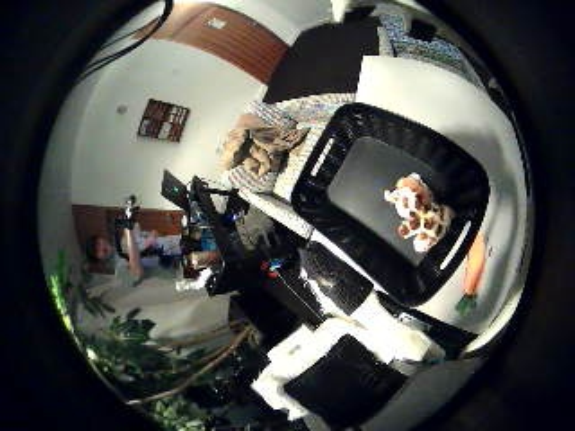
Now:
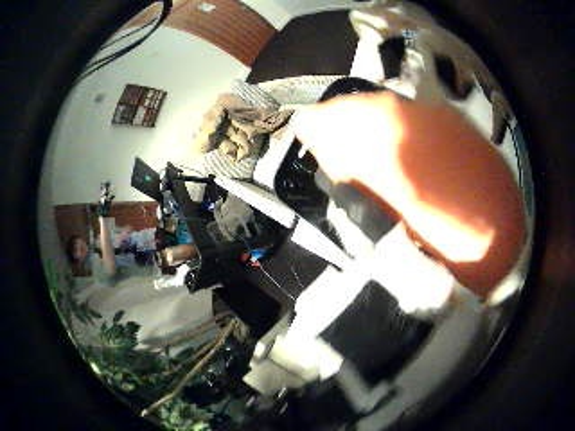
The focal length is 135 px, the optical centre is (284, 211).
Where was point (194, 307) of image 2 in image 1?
[211, 312]
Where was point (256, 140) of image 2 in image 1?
[275, 158]
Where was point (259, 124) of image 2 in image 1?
[278, 142]
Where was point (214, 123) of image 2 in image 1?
[238, 142]
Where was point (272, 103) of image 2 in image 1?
[289, 121]
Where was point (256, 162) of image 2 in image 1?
[275, 178]
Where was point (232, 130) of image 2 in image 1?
[254, 148]
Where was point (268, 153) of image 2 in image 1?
[287, 169]
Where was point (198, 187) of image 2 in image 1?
[222, 199]
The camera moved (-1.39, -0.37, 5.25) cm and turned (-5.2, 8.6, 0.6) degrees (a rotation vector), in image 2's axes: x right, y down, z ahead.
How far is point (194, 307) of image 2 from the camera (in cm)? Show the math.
Same point in image 1: (211, 312)
Lens distortion: too large to triangulate
Depth by eye ≈ 148.5 cm
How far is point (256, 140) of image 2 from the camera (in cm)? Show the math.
Same point in image 1: (275, 158)
Lens distortion: too large to triangulate
Depth by eye ≈ 80.4 cm
